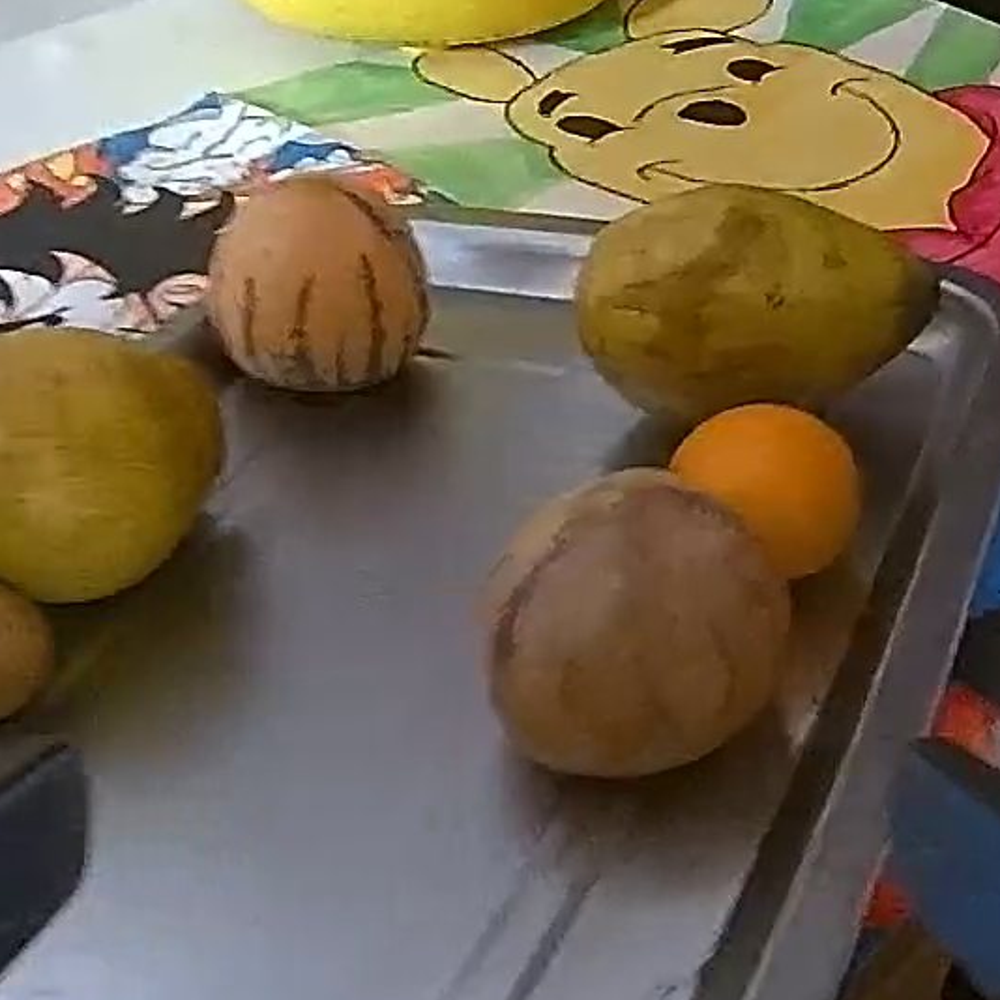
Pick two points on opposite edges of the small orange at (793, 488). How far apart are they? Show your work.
True span ≈ 3.3 cm
Endpoints: (714, 414), (850, 541)
Span in pixels = sqrt((850 - 714)^2 + (541 - 414)^2) = 186 px
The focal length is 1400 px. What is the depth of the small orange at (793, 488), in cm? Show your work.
Depth = focal length * true span / span in pixels = 1400 * 3.3 / 186 = 24.8 cm
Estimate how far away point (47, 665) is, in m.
0.243
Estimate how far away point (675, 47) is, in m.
0.522
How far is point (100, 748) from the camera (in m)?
0.236
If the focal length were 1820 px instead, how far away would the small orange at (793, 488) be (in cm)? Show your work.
Depth = focal length * true span / span in pixels = 1820 * 3.3 / 186 = 32.3 cm
